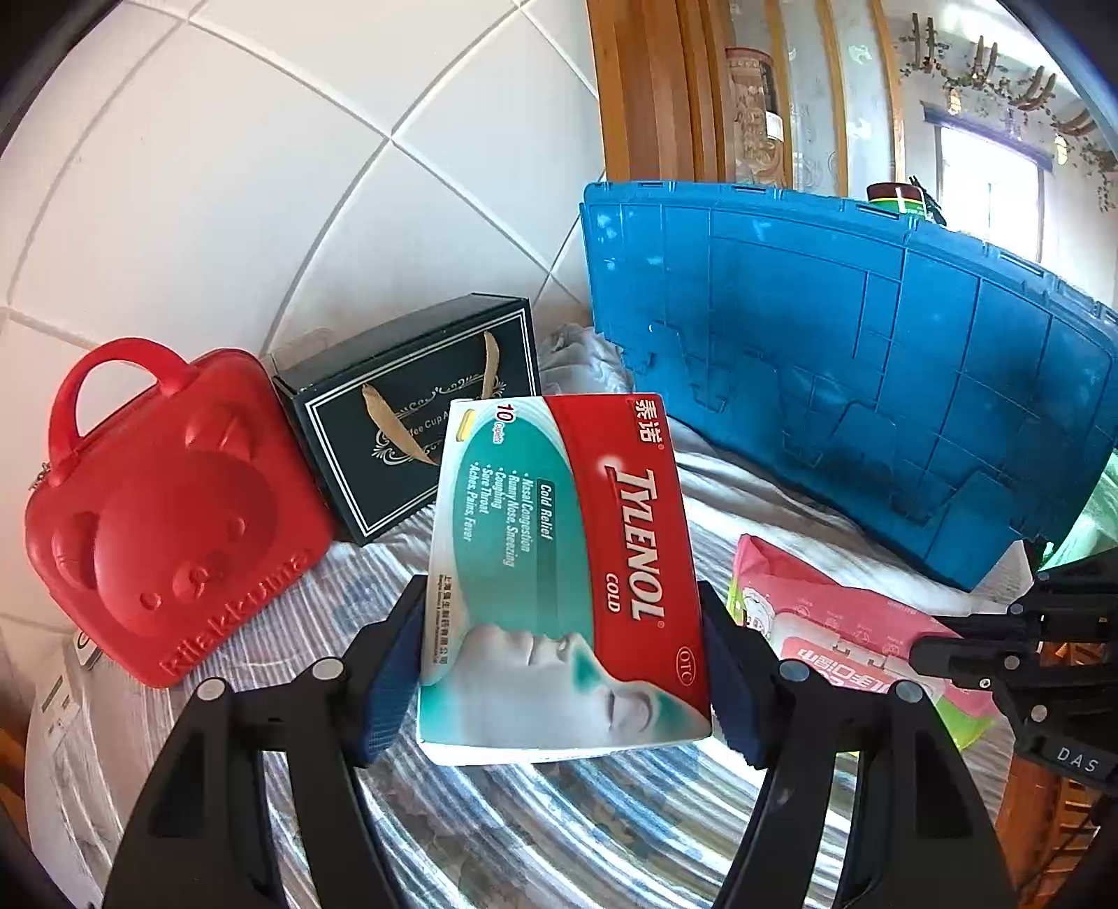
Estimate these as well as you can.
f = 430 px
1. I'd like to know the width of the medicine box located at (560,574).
Roughly 6.7 cm
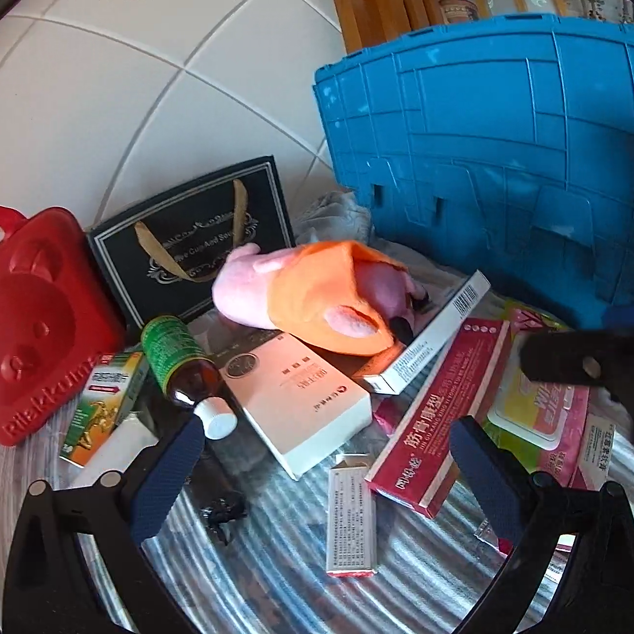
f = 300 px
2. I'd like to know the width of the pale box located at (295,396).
Roughly 7.5 cm
